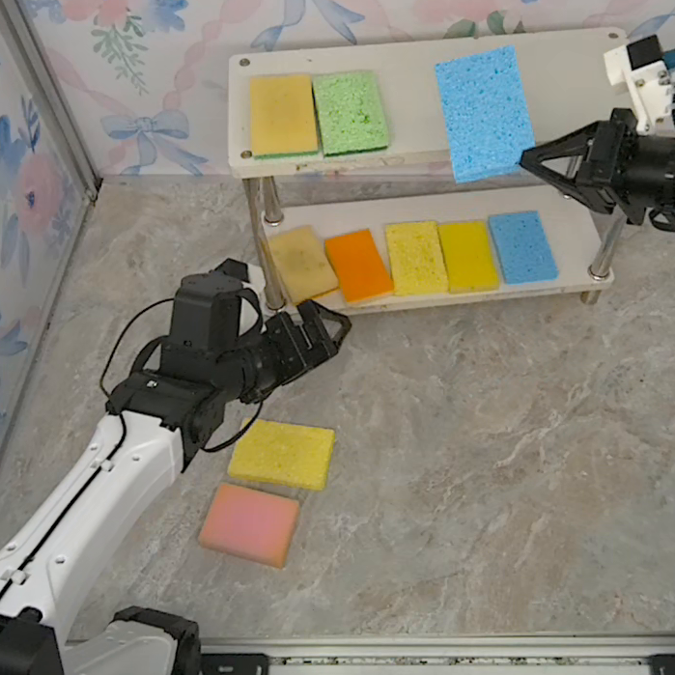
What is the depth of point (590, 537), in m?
0.861
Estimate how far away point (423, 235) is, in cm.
105.3
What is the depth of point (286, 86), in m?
0.809
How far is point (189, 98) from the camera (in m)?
1.137
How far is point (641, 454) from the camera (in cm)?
93.1
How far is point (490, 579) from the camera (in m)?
0.832
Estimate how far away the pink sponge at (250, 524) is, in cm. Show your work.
True span ≈ 11.2 cm
Endpoints: (207, 513), (294, 535)
Span in the image = sqrt((294 - 207)^2 + (535 - 513)^2) = 90 px
Focal length ≈ 720 px
Depth = focal length * true span / span in the image = 720 * 11.2 / 90 = 89.6 cm
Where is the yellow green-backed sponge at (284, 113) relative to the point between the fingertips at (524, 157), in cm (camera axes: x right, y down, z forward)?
-23.6, -6.9, 15.2
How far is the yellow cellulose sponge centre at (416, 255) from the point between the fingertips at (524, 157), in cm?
40.3
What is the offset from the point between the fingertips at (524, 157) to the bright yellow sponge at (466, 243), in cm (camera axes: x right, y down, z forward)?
-1.0, 7.0, 40.5
